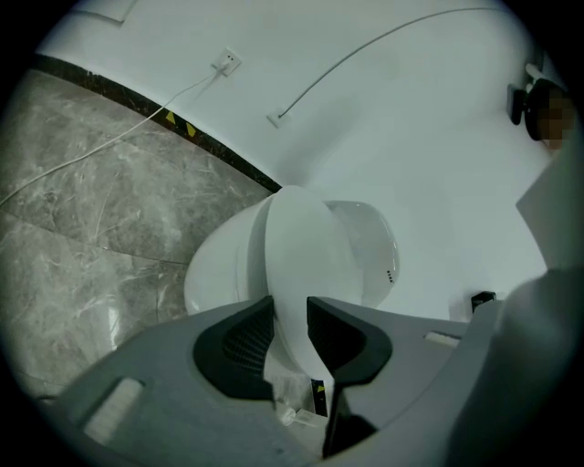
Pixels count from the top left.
Is the point at (276,133) at less than 140 centimetres from the camera?

Yes.

quick check: the point at (401,143) or the point at (208,194) closer to cam?

The point at (208,194).

At what distance from the camera does the point at (323,175) appear? Write numbers in words.

One hundred two centimetres.

What's the distance between the point at (276,133) and the point at (222,201)? Write numbers in words.

Forty-seven centimetres.

What's the range from the camera to the point at (222,201)? Write numbers in words.

Sixty-four centimetres.

At what distance from the camera does the point at (407,232) appear? Write numbers in words.

Sixty-six centimetres.

